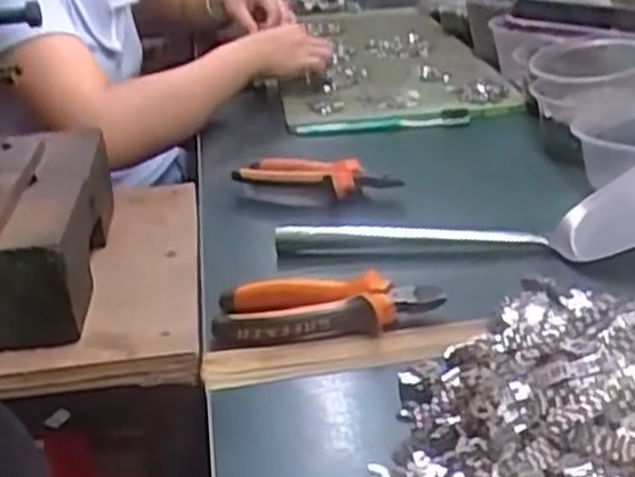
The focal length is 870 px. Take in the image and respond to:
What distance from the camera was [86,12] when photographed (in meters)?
1.157

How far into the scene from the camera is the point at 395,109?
101.6 cm

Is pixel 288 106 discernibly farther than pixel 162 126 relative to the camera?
No

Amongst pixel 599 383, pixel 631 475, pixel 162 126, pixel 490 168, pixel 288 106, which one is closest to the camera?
pixel 631 475

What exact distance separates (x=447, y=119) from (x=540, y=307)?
48.5 cm

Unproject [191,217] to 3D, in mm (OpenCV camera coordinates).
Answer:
(-115, -19, 787)

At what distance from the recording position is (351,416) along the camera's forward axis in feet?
1.658

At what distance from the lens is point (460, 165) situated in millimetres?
1045

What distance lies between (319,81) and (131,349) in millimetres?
681

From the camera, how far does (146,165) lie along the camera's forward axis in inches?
45.73

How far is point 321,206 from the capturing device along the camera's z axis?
0.807 meters

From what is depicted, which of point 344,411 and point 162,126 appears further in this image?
point 162,126

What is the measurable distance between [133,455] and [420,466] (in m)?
0.250

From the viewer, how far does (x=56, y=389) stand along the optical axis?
608mm

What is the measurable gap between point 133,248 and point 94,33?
0.508 m

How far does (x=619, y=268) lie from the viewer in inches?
24.73

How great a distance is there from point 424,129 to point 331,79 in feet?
0.849

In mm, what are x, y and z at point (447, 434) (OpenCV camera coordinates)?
(69, 103, 459)

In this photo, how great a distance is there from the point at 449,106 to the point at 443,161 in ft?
0.220

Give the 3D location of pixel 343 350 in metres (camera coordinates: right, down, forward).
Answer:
(0.017, 0.073, 0.564)

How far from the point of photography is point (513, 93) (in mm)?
1005

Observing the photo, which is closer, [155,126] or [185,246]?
[185,246]

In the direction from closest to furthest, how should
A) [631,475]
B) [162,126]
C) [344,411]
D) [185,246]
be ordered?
[631,475]
[344,411]
[185,246]
[162,126]
